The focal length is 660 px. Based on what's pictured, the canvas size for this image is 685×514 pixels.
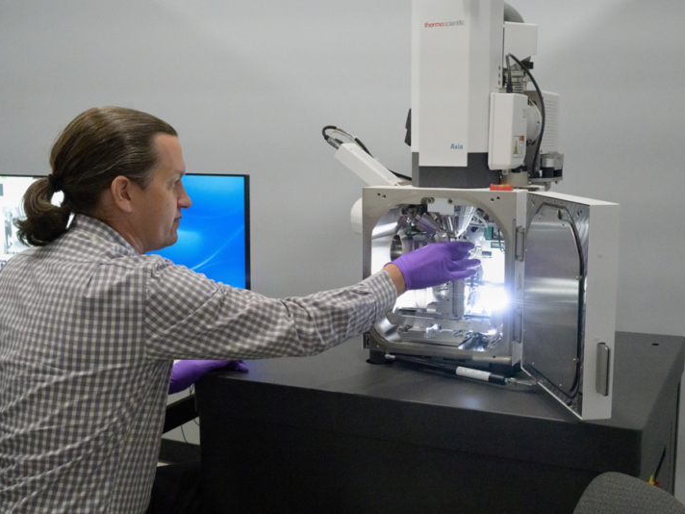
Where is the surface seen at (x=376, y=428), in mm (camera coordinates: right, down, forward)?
(62, 313, 1202)

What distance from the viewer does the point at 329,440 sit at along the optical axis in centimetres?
126

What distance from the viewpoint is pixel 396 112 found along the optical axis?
1.98m

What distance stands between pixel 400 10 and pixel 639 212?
2.91 feet

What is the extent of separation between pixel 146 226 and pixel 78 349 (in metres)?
0.26

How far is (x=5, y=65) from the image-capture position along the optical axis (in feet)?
8.01

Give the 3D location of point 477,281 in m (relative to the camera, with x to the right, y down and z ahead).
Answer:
(0.27, 0.05, 1.31)

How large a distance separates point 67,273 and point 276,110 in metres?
1.20

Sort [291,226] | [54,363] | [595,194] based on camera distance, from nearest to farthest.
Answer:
1. [54,363]
2. [595,194]
3. [291,226]

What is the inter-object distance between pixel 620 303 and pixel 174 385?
123 cm

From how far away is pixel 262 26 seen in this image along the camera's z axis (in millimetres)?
2081

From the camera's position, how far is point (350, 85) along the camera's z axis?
6.62 feet

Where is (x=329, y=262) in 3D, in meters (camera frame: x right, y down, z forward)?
(-0.04, 0.02, 2.13)

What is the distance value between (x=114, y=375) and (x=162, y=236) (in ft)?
0.93

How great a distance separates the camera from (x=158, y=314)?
1031mm

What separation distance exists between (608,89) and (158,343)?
1.38 m

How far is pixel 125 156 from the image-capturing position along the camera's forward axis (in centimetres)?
111

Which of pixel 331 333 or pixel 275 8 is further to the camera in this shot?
pixel 275 8

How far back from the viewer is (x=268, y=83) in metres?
2.10

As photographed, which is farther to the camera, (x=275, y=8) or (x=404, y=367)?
(x=275, y=8)

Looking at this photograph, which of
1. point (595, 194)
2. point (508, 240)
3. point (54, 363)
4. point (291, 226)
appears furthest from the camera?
point (291, 226)

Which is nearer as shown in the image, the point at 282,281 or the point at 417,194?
the point at 417,194

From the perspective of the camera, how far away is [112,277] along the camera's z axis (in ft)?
3.35
